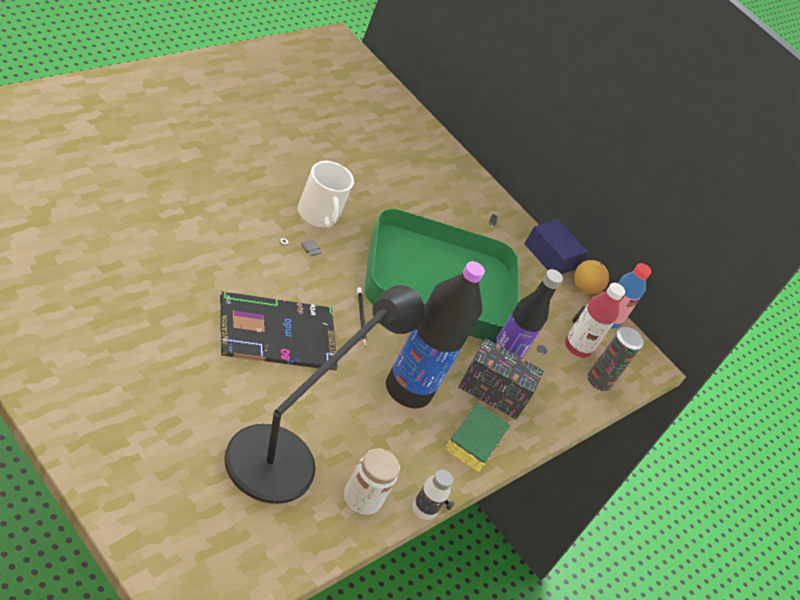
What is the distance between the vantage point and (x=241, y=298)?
2.109 meters

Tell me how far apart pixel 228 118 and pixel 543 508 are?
1239 millimetres

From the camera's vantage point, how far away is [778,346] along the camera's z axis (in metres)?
4.034

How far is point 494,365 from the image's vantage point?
210.6 centimetres

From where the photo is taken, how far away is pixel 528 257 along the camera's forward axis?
2.470 meters

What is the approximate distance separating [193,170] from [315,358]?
0.486 metres

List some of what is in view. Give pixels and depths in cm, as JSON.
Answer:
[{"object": "bottle", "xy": [595, 322], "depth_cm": 225.3}, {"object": "jar", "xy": [371, 481], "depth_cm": 184.1}]

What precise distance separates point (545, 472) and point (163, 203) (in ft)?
3.978

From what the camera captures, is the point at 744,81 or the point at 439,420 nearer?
the point at 439,420

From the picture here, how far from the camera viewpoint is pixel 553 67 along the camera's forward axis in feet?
8.337

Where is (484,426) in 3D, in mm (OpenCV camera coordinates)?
(145, 217, 2069)

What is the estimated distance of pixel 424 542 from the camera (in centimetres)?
300.9

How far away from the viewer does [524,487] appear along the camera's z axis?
299.2cm

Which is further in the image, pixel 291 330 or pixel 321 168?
pixel 321 168

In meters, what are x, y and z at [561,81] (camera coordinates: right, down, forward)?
(0.340, -0.460, 2.536)

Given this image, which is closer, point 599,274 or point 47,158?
point 47,158

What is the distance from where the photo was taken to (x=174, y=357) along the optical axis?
1983mm

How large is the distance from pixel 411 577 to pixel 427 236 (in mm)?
957
